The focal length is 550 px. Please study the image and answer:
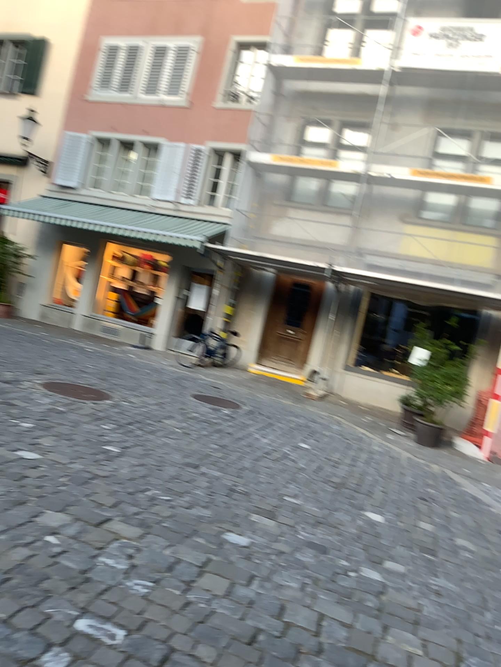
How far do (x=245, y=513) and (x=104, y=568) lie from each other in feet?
4.38

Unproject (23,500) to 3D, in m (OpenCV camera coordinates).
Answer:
(-1.21, 0.94, 2.97)

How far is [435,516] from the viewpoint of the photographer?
4.76m

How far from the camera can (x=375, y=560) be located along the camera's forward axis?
3.39m

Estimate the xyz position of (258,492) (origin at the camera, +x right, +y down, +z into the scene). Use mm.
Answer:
(66, 1259, 4188)

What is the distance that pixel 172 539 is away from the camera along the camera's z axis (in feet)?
9.73

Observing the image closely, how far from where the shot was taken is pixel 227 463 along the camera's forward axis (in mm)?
4773

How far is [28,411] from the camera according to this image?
4781mm

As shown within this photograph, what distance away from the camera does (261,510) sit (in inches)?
149

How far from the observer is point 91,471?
3670mm

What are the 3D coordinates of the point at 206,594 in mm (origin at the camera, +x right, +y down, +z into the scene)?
(-195, 1204, 2484)

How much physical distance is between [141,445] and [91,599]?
242 centimetres

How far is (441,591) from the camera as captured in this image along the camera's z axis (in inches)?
125

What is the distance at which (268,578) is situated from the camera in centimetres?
279
